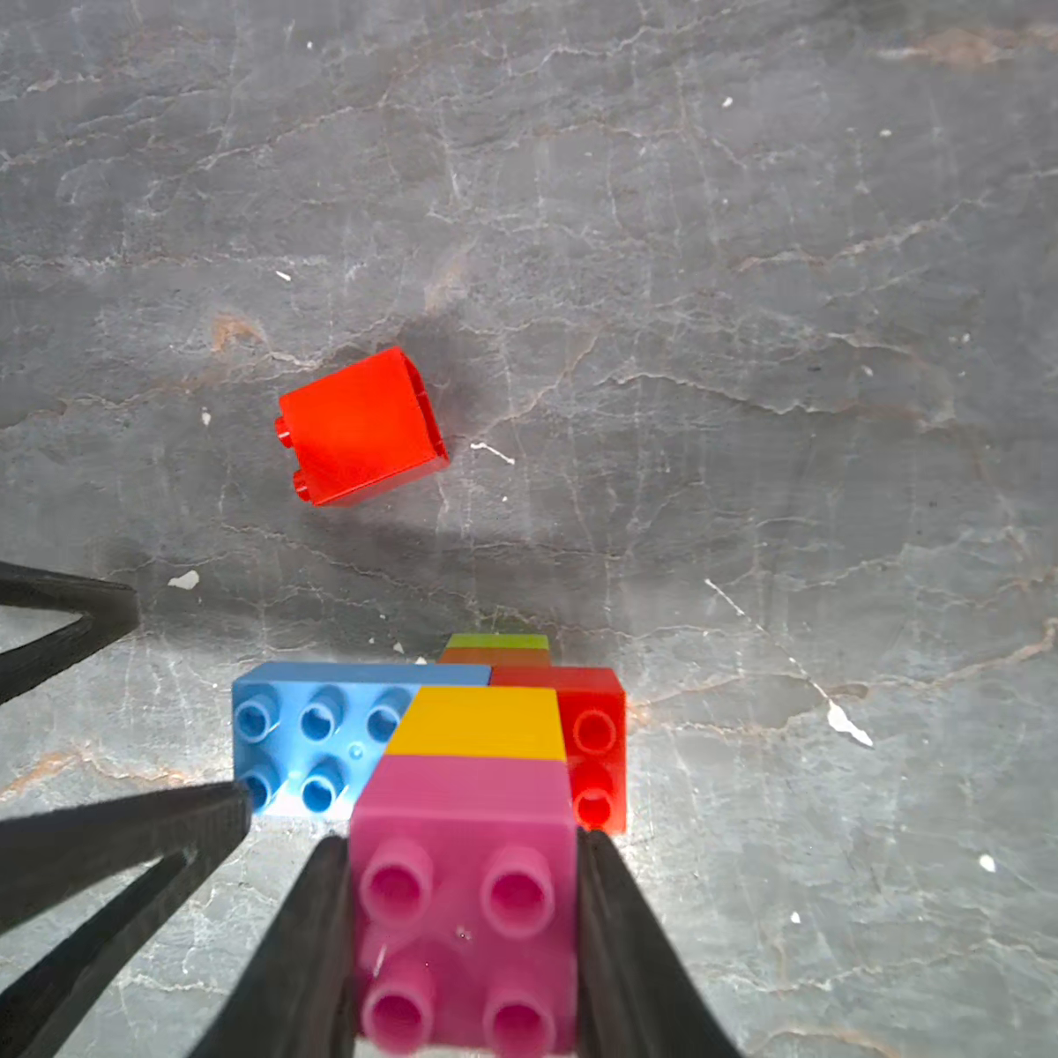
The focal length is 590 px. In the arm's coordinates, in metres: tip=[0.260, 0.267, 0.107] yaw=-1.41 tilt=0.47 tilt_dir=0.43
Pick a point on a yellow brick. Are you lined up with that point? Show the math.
Yellow brick: at (463, 721)
Going straight down, the gripper lands at: (464, 864)
Error right in the picture ≈ -0.003 m
Error up in the picture ≈ 0.016 m
Picture right, in the arm's axes = (cos(yaw), sin(yaw)) = (cos(-1.41), sin(-1.41)) = (0.160, -0.987)
Picture up, in the arm's axes = (-sin(yaw), cos(yaw)) = (0.987, 0.160)
Move = error right · picture right + error up · picture up = -0.003 · (0.160, -0.987) + 0.016 · (0.987, 0.160) = (0.015, 0.006) m
New position = tip + move = (0.260, 0.267) + (0.015, 0.006) = (0.275, 0.273) m
Distance to move = √(0.015² + 0.006²) = 0.016 m
Lined up (within 0.02 m)? 0.016 < 0.02, so yes
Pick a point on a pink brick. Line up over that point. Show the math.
Pink brick: at (463, 831)
Going straight down, the gripper lands at: (464, 864)
Error right in the picture ≈ 0.002 m
Error up in the picture ≈ 0.013 m
Picture right, in the arm's axes = (cos(yaw), sin(yaw)) = (cos(-1.41), sin(-1.41)) = (0.160, -0.987)
Picture up, in the arm's axes = (-sin(yaw), cos(yaw)) = (0.987, 0.160)
Move = error right · picture right + error up · picture up = 0.002 · (0.160, -0.987) + 0.013 · (0.987, 0.160) = (0.013, 0.000) m
New position = tip + move = (0.260, 0.267) + (0.013, 0.000) = (0.273, 0.267) m
Distance to move = √(0.013² + 0.000²) = 0.013 m
Lined up before moving (within 0.02 m)? 0.013 < 0.02, so yes
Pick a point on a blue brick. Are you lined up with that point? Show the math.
Blue brick: at (316, 714)
Going straight down, the gripper lands at: (464, 864)
Error right in the picture ≈ -0.042 m
Error up in the picture ≈ 0.008 m
Picture right, in the arm's axes = (cos(yaw), sin(yaw)) = (cos(-1.41), sin(-1.41)) = (0.160, -0.987)
Picture up, in the arm's axes = (-sin(yaw), cos(yaw)) = (0.987, 0.160)
Move = error right · picture right + error up · picture up = -0.042 · (0.160, -0.987) + 0.008 · (0.987, 0.160) = (0.001, 0.043) m
New position = tip + move = (0.260, 0.267) + (0.001, 0.043) = (0.261, 0.310) m
Distance to move = √(0.001² + 0.043²) = 0.043 m
Lined up (within 0.02 m)? 0.043 ≥ 0.02, so no
